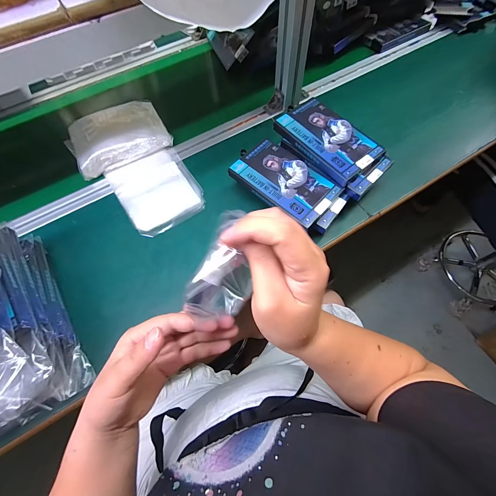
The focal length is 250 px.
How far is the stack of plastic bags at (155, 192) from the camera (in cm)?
46.4
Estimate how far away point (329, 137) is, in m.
0.41
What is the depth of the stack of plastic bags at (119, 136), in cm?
49.8
